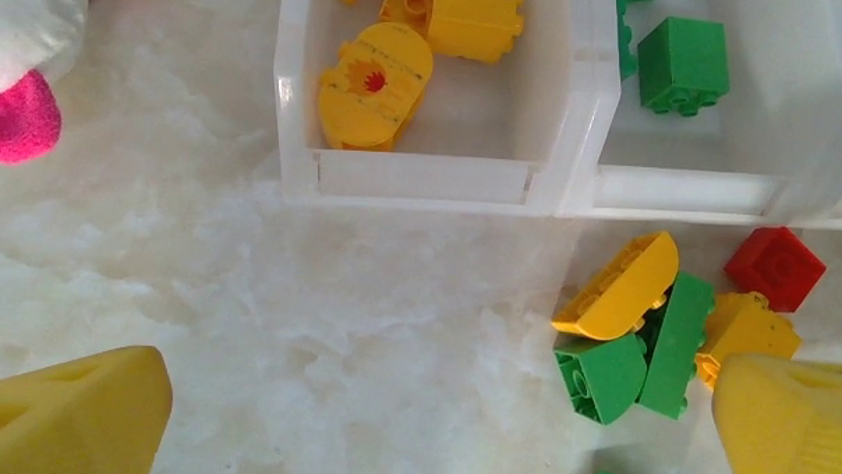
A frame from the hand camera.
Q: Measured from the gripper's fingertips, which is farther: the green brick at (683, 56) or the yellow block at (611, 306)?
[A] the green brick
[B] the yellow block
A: A
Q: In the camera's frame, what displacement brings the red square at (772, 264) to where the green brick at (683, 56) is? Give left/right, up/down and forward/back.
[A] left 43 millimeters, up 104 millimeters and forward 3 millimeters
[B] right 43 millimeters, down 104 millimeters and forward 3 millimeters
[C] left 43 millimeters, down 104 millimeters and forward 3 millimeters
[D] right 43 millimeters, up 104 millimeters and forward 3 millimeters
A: A
